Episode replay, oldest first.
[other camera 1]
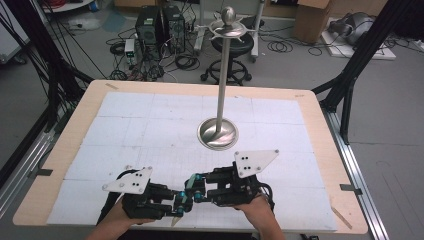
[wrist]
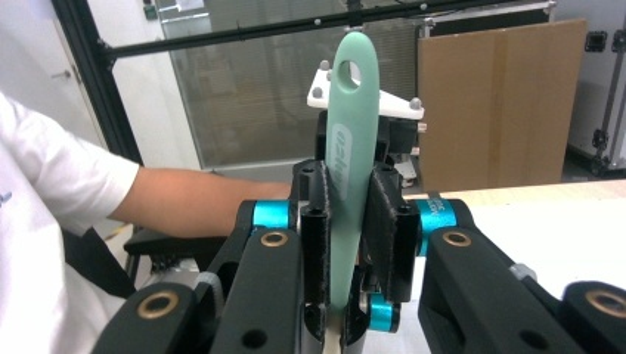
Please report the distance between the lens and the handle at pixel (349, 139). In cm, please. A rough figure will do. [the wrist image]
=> It's about 10 cm away.
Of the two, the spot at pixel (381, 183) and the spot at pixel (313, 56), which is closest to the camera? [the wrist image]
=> The spot at pixel (381, 183), I think.
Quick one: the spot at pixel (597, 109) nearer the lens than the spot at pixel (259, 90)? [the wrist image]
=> Yes.
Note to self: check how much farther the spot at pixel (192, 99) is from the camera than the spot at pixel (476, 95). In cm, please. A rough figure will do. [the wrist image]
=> The spot at pixel (192, 99) sits 88 cm further back.
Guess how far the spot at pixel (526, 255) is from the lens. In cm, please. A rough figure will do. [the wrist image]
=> Estimated at 39 cm.
